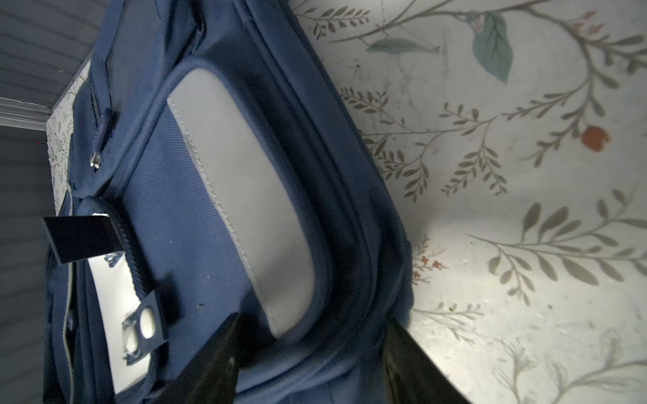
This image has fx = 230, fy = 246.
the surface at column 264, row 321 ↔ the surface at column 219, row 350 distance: 0.016 m
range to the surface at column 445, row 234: 0.131 m
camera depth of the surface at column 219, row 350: 0.071 m
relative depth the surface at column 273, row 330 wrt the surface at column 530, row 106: -0.031 m
